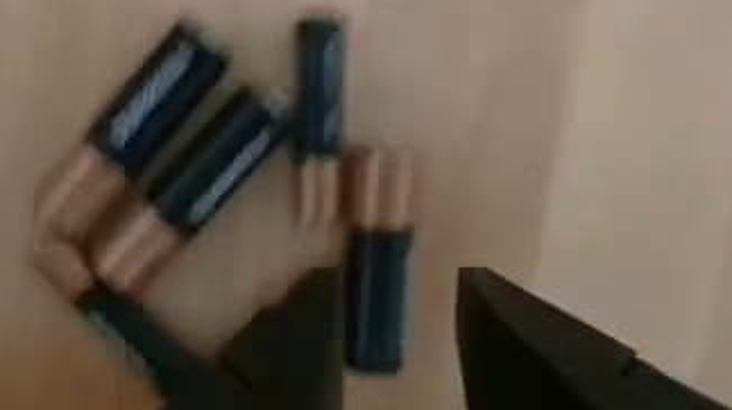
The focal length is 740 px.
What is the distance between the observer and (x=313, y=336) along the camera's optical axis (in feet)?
0.273

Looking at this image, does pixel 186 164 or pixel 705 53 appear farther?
pixel 705 53

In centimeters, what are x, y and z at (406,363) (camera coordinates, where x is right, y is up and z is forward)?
(0.9, -3.5, 16.6)

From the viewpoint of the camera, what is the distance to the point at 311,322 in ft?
0.285

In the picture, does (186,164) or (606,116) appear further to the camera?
(606,116)

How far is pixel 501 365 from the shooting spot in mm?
88

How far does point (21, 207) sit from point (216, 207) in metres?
0.040

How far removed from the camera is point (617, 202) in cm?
16.9

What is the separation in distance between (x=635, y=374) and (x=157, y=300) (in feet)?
0.347

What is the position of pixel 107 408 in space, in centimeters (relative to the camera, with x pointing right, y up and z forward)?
(-5.5, -4.3, 15.5)

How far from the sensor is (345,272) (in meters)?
0.159

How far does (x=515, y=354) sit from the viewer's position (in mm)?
84

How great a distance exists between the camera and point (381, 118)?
0.157 m

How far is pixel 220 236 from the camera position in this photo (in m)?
0.154

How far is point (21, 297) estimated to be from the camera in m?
0.149

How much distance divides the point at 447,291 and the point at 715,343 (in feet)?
0.219

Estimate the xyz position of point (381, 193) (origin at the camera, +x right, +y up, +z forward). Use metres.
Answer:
(0.003, 0.002, 0.156)

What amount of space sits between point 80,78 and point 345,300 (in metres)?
0.071

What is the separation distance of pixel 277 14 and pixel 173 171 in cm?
3.9

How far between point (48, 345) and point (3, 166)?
0.038 m
